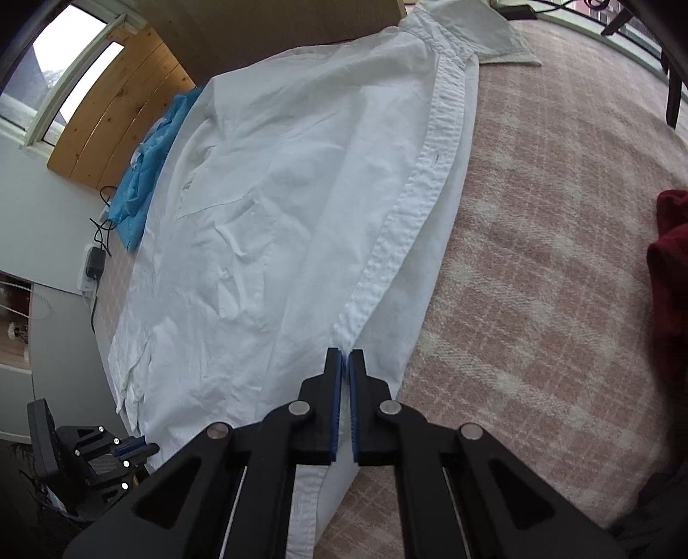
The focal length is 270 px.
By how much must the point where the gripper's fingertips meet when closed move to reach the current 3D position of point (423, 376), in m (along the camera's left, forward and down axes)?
(-0.037, -0.008, 0.006)

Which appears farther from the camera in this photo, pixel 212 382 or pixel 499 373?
pixel 212 382

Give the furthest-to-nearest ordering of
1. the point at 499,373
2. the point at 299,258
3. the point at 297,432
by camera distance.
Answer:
the point at 299,258 → the point at 499,373 → the point at 297,432

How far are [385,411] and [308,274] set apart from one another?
93 mm

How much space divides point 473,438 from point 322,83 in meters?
0.238

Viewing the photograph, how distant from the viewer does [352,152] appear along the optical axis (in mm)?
156

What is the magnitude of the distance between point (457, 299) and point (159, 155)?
41.4 centimetres

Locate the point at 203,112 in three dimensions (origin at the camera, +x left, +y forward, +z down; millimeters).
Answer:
(150, 207, -187)

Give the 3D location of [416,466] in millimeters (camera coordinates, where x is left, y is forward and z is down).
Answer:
(-18, 53, 44)

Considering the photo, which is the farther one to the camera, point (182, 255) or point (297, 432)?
point (182, 255)

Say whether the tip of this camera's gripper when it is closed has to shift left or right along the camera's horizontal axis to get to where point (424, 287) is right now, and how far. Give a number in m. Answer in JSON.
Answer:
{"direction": "right", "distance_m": 0.039}

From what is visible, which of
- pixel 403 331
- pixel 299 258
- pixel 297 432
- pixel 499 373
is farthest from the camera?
pixel 299 258

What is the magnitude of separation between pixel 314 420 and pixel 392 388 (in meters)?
0.060

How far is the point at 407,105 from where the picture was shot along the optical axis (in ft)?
0.496

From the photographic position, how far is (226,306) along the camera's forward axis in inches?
6.54

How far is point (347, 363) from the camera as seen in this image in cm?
12.1

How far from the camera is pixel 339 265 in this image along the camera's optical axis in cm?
14.4

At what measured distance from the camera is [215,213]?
17.8 centimetres

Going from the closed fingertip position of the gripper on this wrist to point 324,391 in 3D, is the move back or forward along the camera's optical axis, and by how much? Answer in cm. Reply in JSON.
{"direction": "back", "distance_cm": 3.8}

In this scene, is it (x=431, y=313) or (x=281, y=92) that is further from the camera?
(x=281, y=92)

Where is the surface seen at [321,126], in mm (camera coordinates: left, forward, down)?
(17, 170, -119)

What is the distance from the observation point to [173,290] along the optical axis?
193mm

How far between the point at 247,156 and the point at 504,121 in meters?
0.192

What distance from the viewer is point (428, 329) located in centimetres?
12.6

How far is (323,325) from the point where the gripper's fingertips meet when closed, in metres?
0.024

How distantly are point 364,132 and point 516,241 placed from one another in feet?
0.382

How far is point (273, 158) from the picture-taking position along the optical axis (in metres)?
0.174
